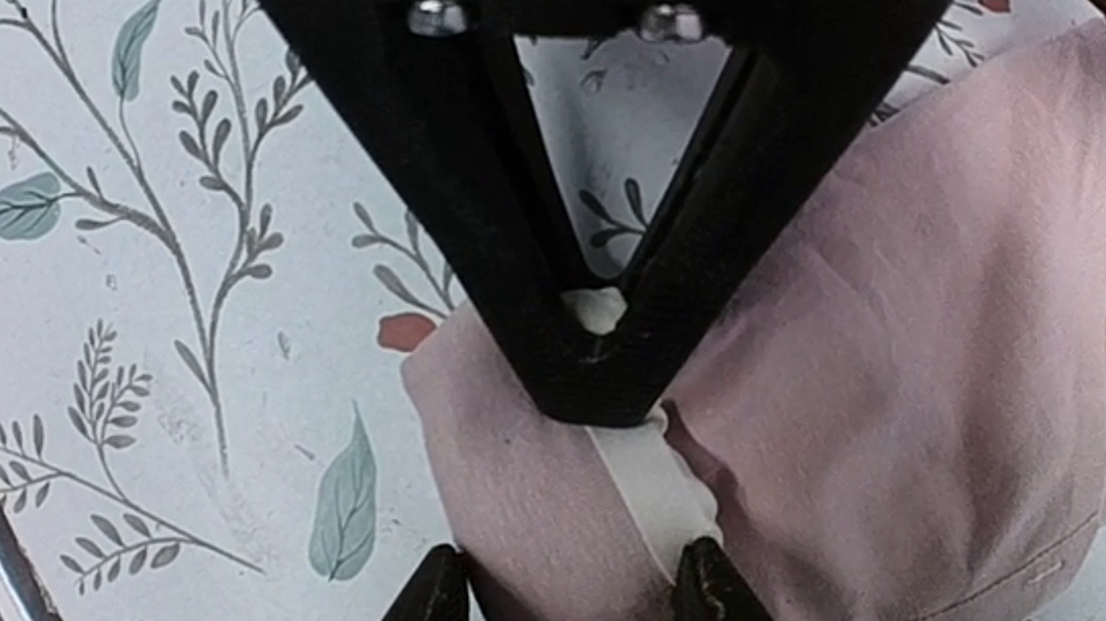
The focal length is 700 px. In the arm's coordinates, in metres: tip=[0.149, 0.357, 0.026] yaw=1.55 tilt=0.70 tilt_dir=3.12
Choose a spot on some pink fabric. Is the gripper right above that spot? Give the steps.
Pink fabric: pixel (958, 365)
Where the gripper would land: (569, 571)
Error right in the picture ≈ 0.068 m
Error up in the picture ≈ 0.027 m
Picture right, in the arm's axes = (cos(yaw), sin(yaw)) = (cos(1.55), sin(1.55)) = (0.021, 1.000)
Picture up, in the arm's axes = (-sin(yaw), cos(yaw)) = (-1.000, 0.021)
Move = error right × picture right + error up × picture up = 0.068 × (0.021, 1.000) + 0.027 × (-1.000, 0.021) = (-0.026, 0.069) m
Goal = tip + move = (0.149, 0.357) + (-0.026, 0.069) = (0.123, 0.426) m
Length of the move = √((-0.026)² + 0.069²) = 0.074 m
Lined up (within 0.02 m)? 0.074 ≥ 0.02, so no
